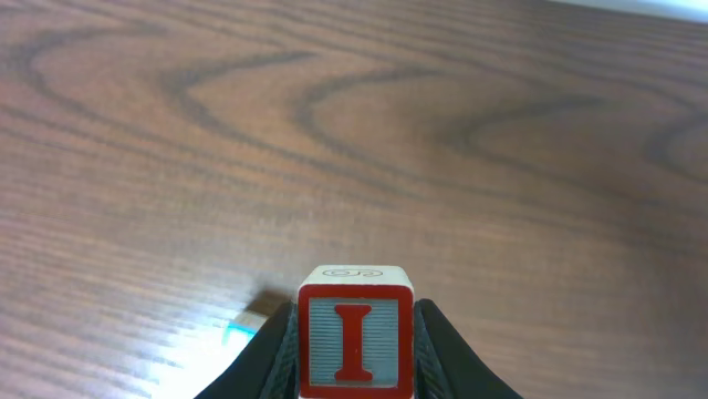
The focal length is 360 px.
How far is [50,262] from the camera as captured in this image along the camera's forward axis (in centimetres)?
24.3

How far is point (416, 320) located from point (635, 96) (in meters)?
0.257

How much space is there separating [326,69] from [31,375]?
0.938 ft

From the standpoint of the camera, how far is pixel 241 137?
0.805 ft

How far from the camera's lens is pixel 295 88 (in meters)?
0.247

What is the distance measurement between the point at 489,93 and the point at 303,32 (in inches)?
5.30

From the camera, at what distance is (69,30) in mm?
253

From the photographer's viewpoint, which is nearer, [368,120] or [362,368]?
[362,368]

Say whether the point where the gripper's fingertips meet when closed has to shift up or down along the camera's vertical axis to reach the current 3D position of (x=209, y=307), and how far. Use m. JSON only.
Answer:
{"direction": "down", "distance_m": 0.038}

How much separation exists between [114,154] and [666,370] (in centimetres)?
39.4

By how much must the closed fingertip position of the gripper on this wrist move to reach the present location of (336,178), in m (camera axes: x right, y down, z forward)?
(-0.009, -0.048, 0.147)

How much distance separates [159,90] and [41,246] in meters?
0.134

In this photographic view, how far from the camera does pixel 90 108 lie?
0.817ft

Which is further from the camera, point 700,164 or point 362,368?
point 700,164

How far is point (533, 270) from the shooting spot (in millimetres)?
235

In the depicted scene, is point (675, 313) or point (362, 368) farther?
point (675, 313)

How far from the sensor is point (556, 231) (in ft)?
0.777

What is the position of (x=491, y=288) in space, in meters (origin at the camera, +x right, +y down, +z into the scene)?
(0.093, 0.060, 0.235)

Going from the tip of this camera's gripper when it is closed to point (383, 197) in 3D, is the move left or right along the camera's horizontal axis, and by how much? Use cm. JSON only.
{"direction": "right", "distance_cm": 2.2}

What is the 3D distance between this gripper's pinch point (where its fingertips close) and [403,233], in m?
0.149

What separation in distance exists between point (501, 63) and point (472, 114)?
41 mm

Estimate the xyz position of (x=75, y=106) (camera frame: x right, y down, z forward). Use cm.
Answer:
(-19.3, -6.4, 24.9)

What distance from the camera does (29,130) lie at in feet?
0.817

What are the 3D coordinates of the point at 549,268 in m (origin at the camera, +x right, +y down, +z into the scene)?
(0.131, 0.047, 0.235)

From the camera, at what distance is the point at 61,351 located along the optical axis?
23.9 centimetres
